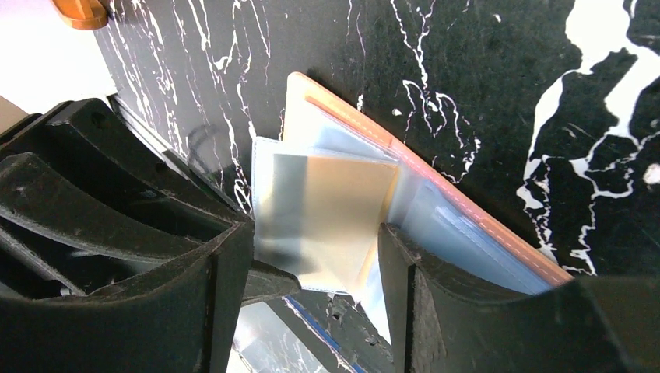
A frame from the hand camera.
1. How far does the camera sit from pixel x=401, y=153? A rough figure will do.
0.13 metres.
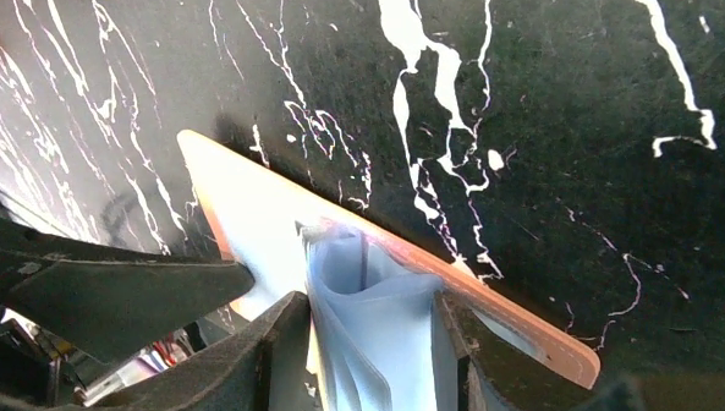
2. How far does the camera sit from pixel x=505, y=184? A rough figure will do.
0.12 metres.
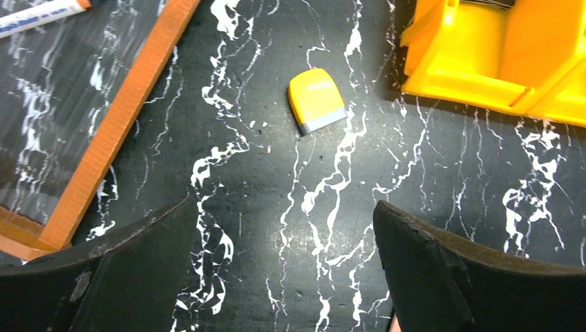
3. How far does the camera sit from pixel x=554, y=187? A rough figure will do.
0.32 metres.
